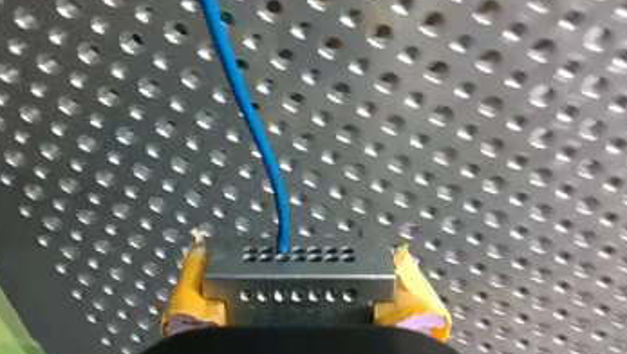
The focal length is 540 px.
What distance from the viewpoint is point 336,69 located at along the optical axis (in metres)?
0.228

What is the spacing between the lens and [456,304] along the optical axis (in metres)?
0.296

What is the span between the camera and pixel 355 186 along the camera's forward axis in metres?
0.258

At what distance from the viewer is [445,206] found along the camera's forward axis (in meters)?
0.262

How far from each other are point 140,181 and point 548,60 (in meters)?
0.188

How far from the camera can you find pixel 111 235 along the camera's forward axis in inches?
11.12

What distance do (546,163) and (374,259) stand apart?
0.511ft

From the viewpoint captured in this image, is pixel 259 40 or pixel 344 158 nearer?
pixel 259 40

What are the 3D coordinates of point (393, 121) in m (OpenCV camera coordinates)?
(0.035, -0.024, 0.242)

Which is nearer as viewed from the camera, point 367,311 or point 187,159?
point 367,311

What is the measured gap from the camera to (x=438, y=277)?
287 millimetres

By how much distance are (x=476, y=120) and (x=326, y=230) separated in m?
0.089

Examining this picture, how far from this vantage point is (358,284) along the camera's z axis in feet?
0.380

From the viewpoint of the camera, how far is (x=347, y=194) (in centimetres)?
26.1

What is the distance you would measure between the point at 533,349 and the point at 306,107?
19.4cm

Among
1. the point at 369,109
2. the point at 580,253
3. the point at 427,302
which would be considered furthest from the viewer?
the point at 580,253

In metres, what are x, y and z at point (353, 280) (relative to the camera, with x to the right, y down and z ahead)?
(0.008, 0.022, 0.116)

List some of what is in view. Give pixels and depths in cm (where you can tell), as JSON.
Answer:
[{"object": "grey metal connector", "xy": [300, 277], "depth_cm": 11.5}, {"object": "thin blue cable", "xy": [250, 116]}, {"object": "silver perforated table", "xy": [488, 98], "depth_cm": 23.3}]
